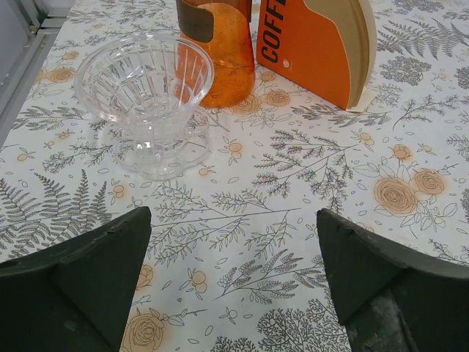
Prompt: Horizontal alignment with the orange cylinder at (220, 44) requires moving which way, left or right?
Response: left

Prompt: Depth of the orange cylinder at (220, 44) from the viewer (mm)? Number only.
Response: 262

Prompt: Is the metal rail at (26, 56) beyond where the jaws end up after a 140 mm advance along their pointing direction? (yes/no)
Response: yes

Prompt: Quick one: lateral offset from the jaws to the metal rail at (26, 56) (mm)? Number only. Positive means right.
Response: -287

